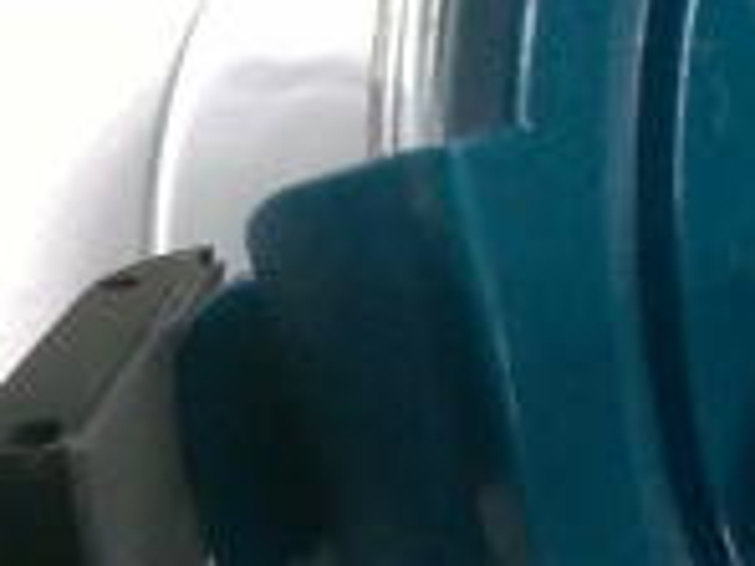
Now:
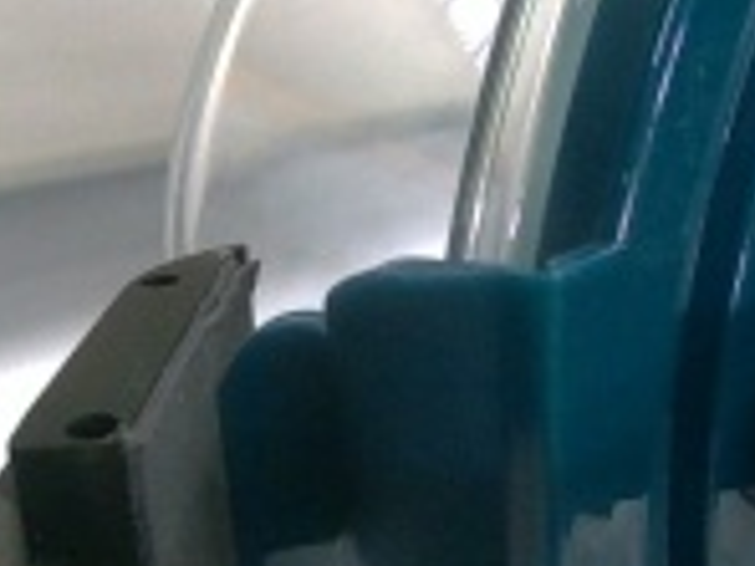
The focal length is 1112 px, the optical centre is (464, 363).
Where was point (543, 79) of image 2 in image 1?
moved
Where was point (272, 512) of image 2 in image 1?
on the gripper
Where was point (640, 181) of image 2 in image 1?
moved
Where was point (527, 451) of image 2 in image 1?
moved
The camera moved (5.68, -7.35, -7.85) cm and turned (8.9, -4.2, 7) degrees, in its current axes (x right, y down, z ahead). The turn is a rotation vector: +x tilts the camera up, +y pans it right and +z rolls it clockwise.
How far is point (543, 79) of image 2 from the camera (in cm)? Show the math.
Match in image 1: it moved, so can't triangulate
Depth ≈ 8.9 cm
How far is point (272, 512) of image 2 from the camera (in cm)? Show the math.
Match in image 1: it moves with the camera, so can't triangulate
Depth ≈ 9.6 cm
